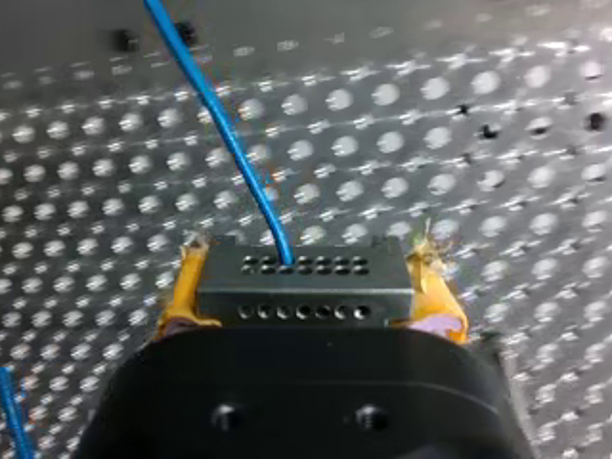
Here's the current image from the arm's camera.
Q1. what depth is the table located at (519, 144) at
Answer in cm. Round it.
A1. 23

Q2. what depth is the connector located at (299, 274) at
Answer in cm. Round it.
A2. 12

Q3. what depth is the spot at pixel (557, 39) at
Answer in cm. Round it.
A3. 22

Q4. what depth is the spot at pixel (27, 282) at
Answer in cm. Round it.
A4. 31

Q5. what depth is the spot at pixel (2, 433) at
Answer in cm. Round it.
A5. 35

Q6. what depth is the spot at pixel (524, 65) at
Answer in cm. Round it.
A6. 23

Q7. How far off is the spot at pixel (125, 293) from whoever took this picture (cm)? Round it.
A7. 30

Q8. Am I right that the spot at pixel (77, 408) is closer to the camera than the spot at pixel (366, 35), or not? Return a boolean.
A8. False

